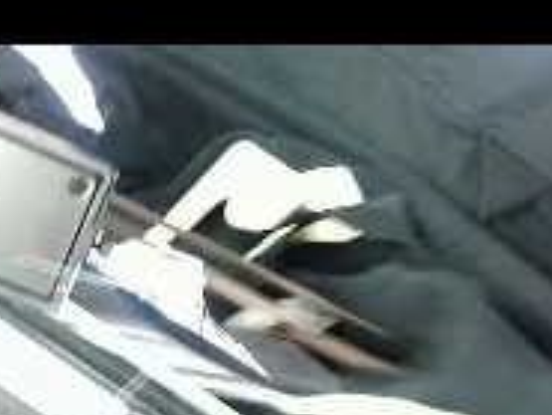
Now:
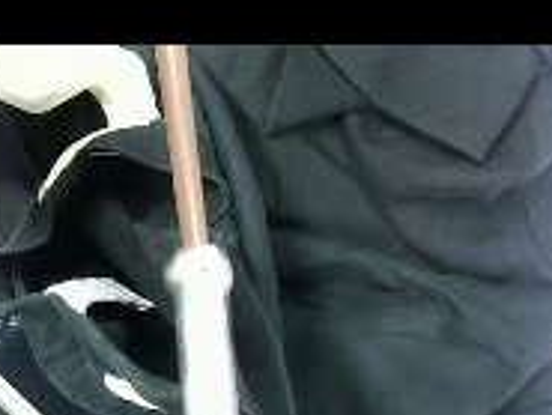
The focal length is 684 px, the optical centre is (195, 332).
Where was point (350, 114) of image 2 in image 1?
[542, 199]
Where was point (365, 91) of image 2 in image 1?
out of view
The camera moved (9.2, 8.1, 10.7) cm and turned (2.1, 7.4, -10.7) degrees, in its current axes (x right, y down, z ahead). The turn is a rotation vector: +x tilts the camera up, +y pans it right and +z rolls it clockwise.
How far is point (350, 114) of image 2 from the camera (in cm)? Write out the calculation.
Match in image 1: (542, 199)
Lens distortion: small
Without the rotation = (542, 199) rotated by (-2.1, -7.4, 10.7) degrees = (451, 286)
Shift in y = 286 - 114 = 172 px
Pixels from centre = 286 - 332 = -46 px
Depth = (focal length · move down - pixels from centre · move ahead) / shift = (684 · 8.1 - (-46) · 10.7) / 172 = (5540.4 - (-492.2)) / 172 = 6032.6 / 172 = 35.1 cm
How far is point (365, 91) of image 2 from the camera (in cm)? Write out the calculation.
Match in image 1: out of view, so can't triangulate
Estimated depth ≈ 33.5 cm
